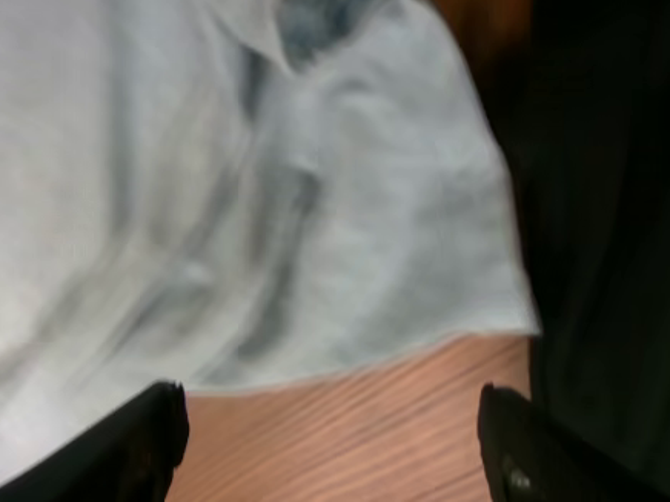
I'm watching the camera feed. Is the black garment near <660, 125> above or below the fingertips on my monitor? above
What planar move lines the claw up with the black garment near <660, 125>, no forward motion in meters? right 0.091, up 0.039
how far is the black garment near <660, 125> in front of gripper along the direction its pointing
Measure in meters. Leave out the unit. 0.066
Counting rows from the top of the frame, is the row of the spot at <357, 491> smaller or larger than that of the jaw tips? larger
